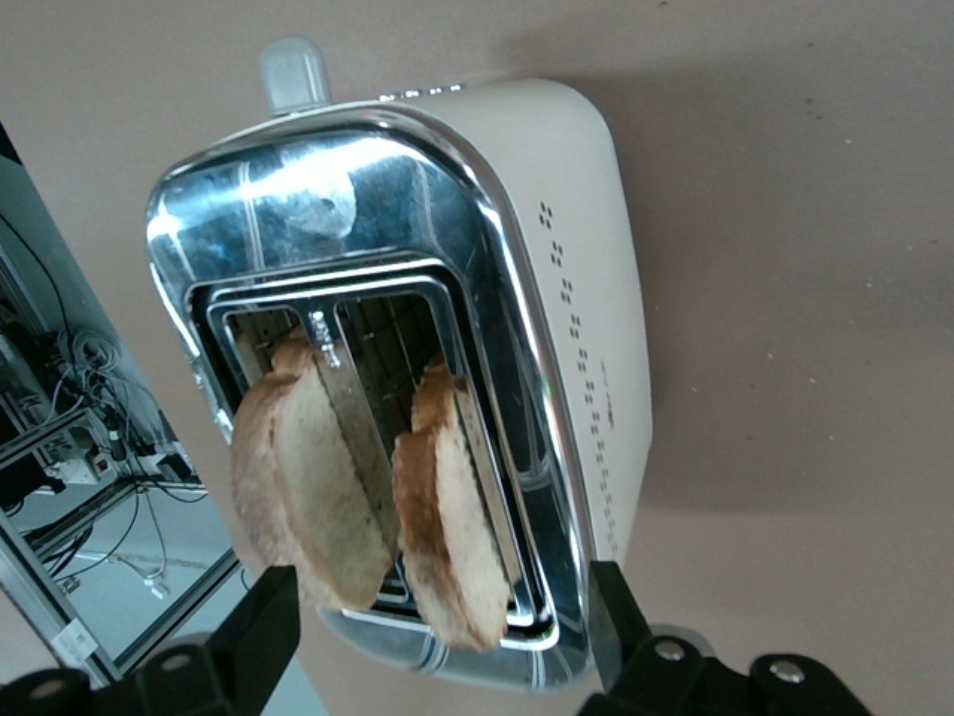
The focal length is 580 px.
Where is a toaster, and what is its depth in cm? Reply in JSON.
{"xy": [409, 227], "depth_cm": 16.5}
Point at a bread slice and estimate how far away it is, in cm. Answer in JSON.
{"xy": [306, 513], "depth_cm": 19.4}
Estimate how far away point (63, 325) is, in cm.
166.6
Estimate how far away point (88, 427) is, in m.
1.863
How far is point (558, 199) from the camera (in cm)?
20.4
